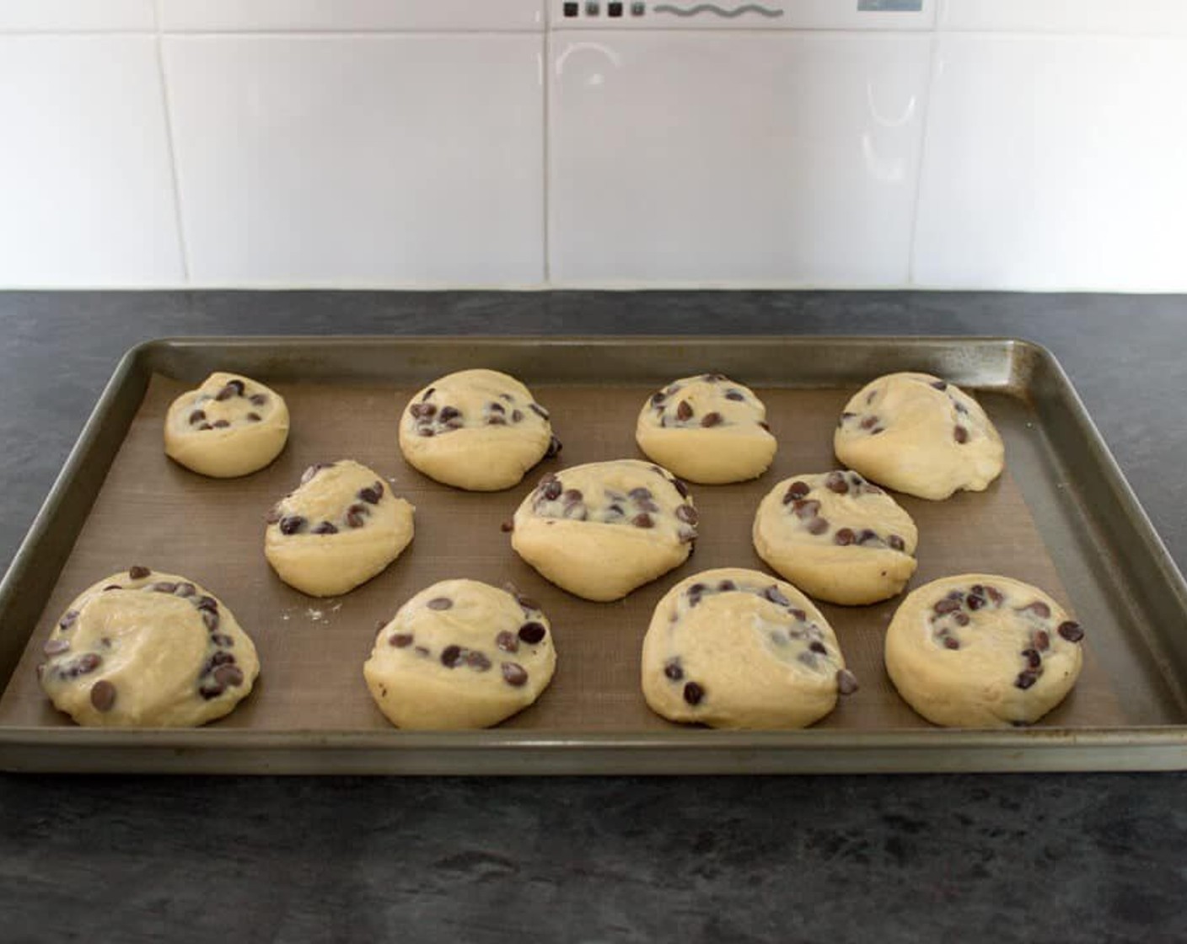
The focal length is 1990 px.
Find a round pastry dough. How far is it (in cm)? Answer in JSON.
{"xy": [146, 654], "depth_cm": 80.3}
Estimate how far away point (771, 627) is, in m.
0.823
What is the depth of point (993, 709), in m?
0.805
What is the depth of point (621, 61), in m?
0.997
